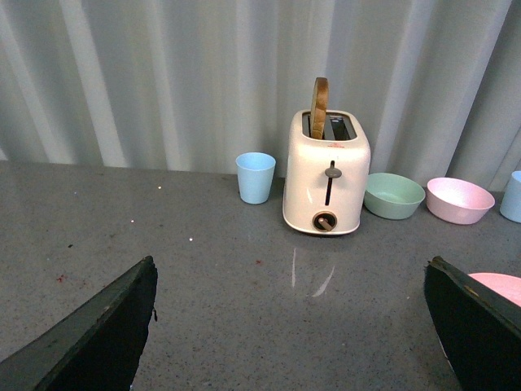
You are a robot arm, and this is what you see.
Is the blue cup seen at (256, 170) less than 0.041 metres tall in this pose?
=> no
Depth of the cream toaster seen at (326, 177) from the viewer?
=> Close to 0.49 metres.
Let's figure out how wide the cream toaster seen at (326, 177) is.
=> It measures about 0.12 metres.
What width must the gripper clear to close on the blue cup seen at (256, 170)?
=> My estimate is 0.07 metres.
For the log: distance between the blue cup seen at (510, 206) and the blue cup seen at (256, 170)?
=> Around 0.49 metres, point to point.
